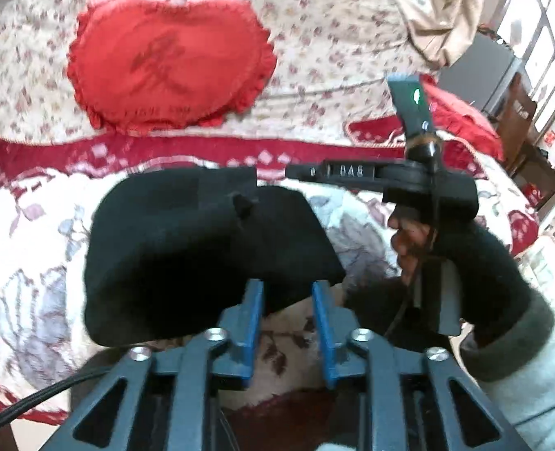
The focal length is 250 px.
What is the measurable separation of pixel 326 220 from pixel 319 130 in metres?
0.384

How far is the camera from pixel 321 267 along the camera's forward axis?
0.246 meters

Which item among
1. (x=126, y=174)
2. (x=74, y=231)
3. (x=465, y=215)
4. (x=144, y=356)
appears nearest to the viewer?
(x=144, y=356)

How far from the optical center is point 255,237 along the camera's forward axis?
23.8 cm

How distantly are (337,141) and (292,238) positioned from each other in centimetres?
41.7

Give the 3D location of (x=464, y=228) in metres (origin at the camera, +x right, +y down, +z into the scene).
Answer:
(0.140, 0.002, 0.151)

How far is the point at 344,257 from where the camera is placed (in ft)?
0.960

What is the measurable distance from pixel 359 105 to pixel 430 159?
599mm

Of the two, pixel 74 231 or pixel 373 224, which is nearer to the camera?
pixel 74 231

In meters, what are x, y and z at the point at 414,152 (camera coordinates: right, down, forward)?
(0.100, -0.054, 0.160)

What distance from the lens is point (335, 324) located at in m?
0.089

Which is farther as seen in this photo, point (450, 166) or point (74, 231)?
point (450, 166)

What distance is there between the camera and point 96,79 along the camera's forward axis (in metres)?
0.313

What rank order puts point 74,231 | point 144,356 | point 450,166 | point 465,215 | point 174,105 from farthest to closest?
point 450,166 → point 174,105 → point 74,231 → point 465,215 → point 144,356

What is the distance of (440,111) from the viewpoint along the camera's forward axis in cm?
59.0

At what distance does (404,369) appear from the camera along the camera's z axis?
2.59 inches

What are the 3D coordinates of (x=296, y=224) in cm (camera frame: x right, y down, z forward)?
(2.0, -0.1, 26.9)

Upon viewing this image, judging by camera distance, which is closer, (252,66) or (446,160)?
(252,66)

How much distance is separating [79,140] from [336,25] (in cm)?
69.6

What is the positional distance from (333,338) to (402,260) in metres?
0.142

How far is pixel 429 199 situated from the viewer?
151mm

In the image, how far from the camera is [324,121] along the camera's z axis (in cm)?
63.6

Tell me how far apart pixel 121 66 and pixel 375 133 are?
626mm
